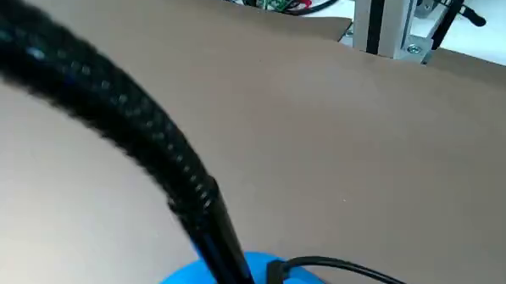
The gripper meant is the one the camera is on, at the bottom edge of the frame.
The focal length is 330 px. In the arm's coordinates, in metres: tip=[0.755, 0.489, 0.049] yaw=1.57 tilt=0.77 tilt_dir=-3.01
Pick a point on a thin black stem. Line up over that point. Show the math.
Thin black stem: at (199, 200)
Spot straight below the gripper: (254, 278)
Error right in the picture ≈ 0.008 m (measured in the arm's xy plane; from this camera angle, the point appears left of the landing spot)
Error up in the picture ≈ -0.017 m (measured in the arm's xy plane; from this camera angle, the point appears above the landing spot)
Picture right, in the arm's axes = (cos(yaw), sin(yaw)) = (cos(1.57), sin(1.57)) = (0.001, 1.000)
Picture up, in the arm's axes = (-sin(yaw), cos(yaw)) = (-1.000, 0.001)
Move = error right · picture right + error up · picture up = 0.008 · (0.001, 1.000) + (-0.017) · (-1.000, 0.001) = (0.017, 0.008) m
Target = tip + move = (0.755, 0.489) + (0.017, 0.008) = (0.772, 0.497) m
Distance to move = √(0.017² + 0.008²) = 0.019 m
Lined up to begin with (within 0.02 m)? 0.019 < 0.02, so yes
